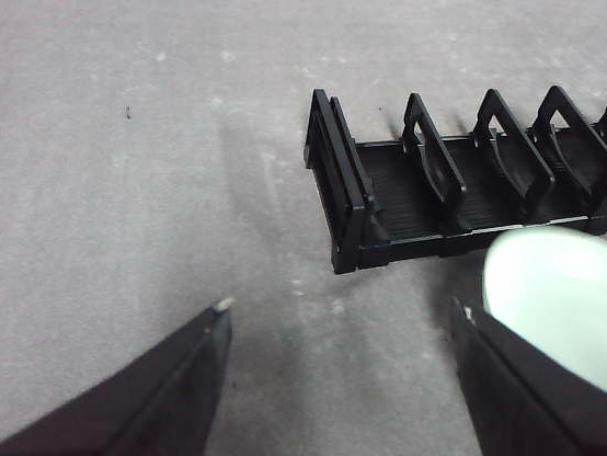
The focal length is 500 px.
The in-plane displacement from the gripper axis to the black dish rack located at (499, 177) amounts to 135 millimeters right and 67 millimeters down.
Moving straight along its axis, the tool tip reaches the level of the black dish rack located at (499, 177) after 305 millimeters.
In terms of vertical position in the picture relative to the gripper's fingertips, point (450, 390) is further down.
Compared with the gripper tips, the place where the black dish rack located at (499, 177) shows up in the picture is higher.
